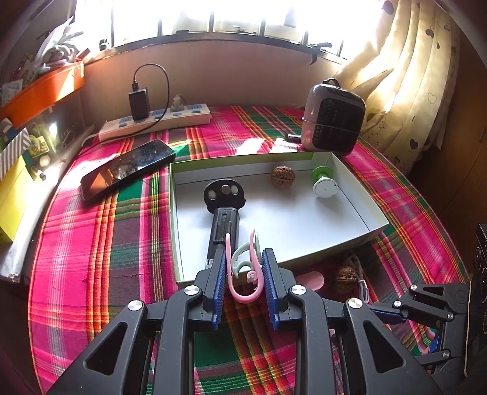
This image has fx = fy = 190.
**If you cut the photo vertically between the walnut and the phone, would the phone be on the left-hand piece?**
yes

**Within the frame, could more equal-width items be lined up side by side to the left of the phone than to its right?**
no

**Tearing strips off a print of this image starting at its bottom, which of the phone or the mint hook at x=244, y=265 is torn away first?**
the mint hook

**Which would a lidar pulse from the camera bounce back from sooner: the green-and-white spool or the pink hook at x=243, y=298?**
the pink hook

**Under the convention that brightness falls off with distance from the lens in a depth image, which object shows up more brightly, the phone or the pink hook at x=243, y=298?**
the pink hook

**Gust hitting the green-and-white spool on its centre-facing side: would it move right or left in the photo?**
right

